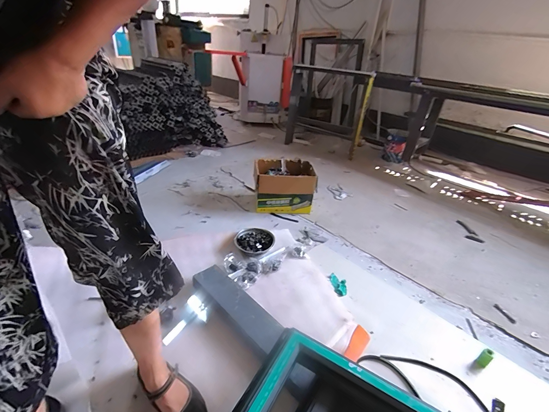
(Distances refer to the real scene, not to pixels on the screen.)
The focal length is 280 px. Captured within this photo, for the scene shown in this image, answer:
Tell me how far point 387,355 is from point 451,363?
0.656ft

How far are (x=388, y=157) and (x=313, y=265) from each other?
1715 mm

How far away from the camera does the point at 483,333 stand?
1003 millimetres

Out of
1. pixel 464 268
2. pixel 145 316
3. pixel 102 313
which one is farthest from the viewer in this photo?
pixel 464 268

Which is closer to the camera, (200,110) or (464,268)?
(464,268)

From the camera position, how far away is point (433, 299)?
1.114 metres

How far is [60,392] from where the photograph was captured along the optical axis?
701 mm

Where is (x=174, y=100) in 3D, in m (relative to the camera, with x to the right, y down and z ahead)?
(-0.723, -0.759, 1.987)

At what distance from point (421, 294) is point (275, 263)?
0.615m

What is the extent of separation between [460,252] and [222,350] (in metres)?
1.258

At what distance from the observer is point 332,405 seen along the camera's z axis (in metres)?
0.697

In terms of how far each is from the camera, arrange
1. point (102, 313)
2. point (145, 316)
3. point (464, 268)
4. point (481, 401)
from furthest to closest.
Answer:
point (464, 268) > point (102, 313) > point (481, 401) > point (145, 316)

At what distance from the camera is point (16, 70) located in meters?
0.323

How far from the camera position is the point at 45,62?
325 mm

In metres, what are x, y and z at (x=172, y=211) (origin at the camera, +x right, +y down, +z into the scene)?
(-0.558, 0.028, 1.507)

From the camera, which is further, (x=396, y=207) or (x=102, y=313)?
(x=396, y=207)

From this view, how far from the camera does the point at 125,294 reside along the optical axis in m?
0.556

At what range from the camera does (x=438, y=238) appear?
4.879ft

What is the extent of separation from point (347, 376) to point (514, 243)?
1.478m

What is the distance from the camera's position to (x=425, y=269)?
125.1cm

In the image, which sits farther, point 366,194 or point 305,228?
point 366,194

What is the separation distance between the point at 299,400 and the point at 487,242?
136.5 cm

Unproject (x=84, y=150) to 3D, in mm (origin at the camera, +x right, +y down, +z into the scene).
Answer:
(-293, -86, 426)
